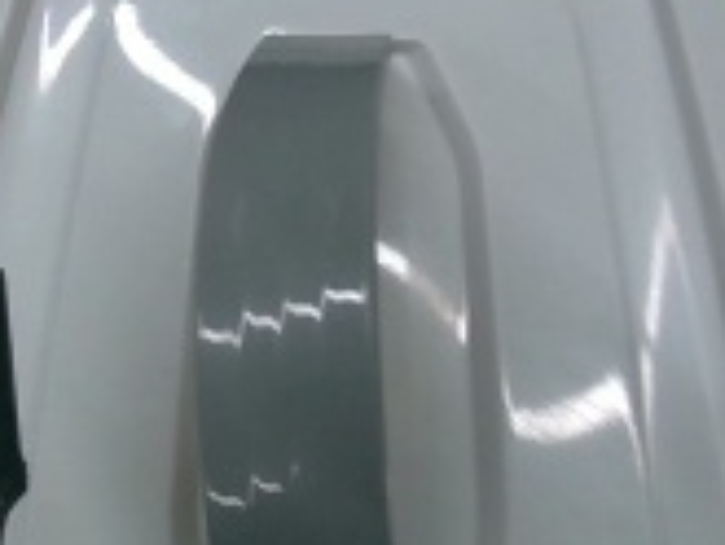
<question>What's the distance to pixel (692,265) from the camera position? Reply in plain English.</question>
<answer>Pixel (692,265) is at a depth of 0.189 m.</answer>
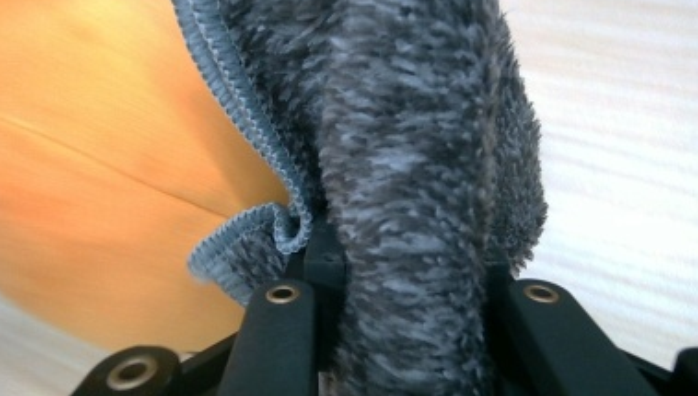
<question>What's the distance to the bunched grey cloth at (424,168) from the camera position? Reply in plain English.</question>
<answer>The bunched grey cloth at (424,168) is at a depth of 0.067 m.</answer>
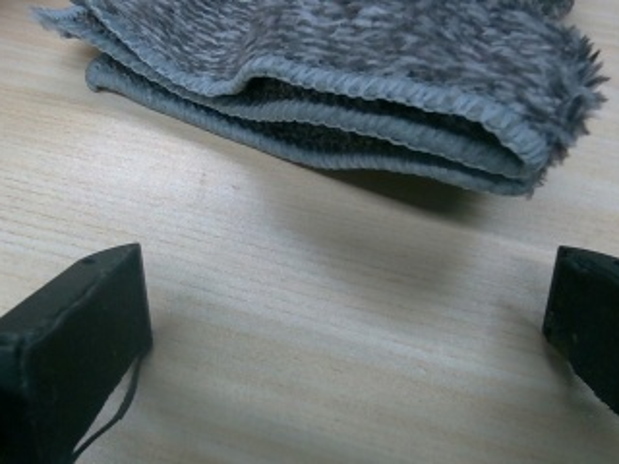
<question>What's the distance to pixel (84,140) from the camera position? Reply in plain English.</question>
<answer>Pixel (84,140) is at a depth of 0.122 m.</answer>
